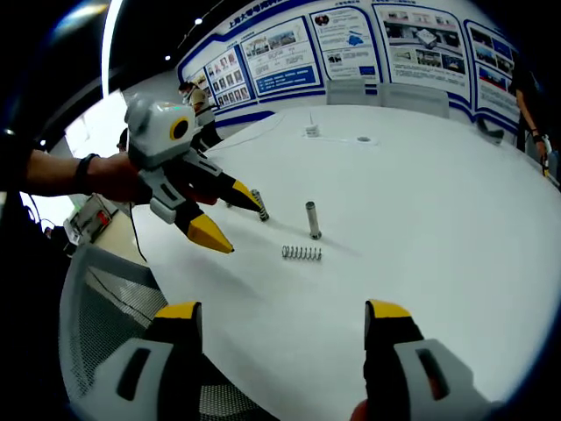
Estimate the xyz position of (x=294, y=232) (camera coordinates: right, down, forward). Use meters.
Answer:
(0.015, 0.024, 0.276)

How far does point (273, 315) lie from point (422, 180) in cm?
36.0

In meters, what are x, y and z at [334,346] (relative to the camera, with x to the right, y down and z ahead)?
(0.050, 0.129, 0.146)

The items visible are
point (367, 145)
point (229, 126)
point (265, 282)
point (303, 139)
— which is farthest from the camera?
point (229, 126)

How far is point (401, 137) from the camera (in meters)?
0.449

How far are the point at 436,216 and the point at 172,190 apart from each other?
0.362m

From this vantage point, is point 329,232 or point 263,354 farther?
point 329,232

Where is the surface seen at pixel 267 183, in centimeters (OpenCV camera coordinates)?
(-3.6, -7.4, 40.6)

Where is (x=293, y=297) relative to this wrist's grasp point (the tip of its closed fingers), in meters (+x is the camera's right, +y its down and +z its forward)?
(0.007, 0.032, 0.075)

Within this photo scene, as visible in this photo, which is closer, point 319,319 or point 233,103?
point 319,319

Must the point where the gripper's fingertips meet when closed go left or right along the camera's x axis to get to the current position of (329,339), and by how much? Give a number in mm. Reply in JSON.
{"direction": "right", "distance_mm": 42}

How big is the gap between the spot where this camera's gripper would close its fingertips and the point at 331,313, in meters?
0.079

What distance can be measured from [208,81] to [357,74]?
9.684ft

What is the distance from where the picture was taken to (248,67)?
2.164 meters

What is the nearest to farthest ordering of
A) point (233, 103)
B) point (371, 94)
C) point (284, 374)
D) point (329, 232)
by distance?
1. point (284, 374)
2. point (329, 232)
3. point (371, 94)
4. point (233, 103)

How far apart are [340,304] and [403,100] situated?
3.539ft

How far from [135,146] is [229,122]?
12.647ft

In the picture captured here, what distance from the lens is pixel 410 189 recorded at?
0.921 ft

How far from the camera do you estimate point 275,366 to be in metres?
0.142

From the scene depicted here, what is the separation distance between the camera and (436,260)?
173mm

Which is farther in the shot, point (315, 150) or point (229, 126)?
point (229, 126)

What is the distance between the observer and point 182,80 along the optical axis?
312.7 centimetres

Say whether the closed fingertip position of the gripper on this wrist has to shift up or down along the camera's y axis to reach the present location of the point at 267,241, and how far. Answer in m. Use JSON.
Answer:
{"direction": "up", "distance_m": 0.025}

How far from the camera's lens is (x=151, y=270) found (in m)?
0.288

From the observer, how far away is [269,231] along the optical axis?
291mm

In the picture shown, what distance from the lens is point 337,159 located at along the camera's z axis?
41.6cm

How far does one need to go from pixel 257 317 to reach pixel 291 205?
0.198m
